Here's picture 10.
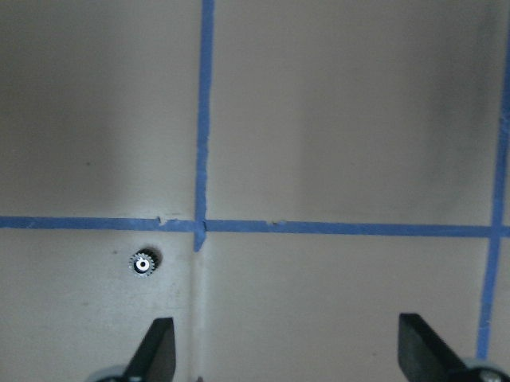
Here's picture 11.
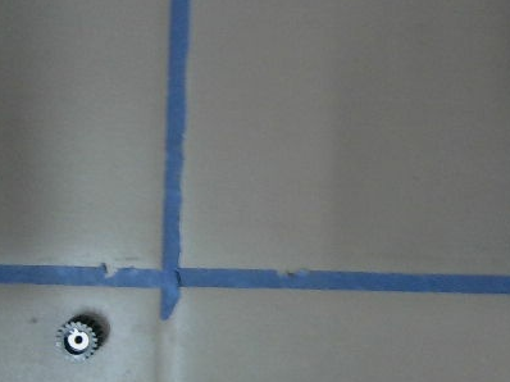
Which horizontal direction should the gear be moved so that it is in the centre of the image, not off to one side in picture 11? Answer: Right
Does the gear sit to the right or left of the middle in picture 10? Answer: Left
